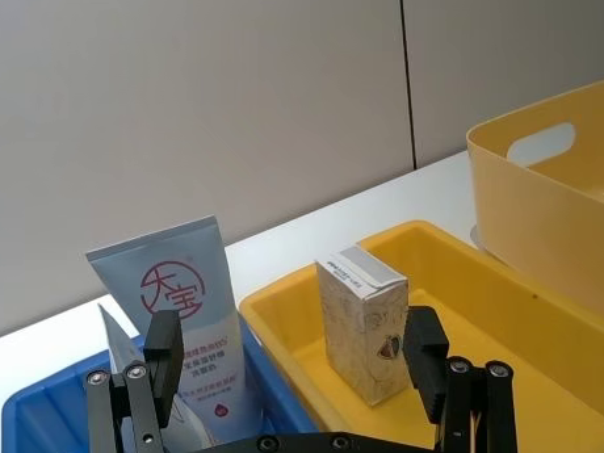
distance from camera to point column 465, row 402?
From the look of it, point column 465, row 402 is 144 millimeters from the camera.
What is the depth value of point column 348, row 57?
In camera coordinates, point column 348, row 57 has a depth of 606 millimeters.
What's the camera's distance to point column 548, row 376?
Point column 548, row 376 lies at roughly 367 millimeters from the camera.
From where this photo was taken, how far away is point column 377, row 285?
From the look of it, point column 377, row 285 is 332 millimeters from the camera.
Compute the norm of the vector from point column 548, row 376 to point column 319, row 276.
The straight-line distance between point column 548, row 376 and point column 319, row 276 is 177 millimeters.
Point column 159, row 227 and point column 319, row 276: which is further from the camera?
In this photo, of point column 159, row 227 and point column 319, row 276, the more distant one is point column 159, row 227.
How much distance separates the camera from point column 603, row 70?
The photo places point column 603, row 70 at a depth of 816 millimeters.
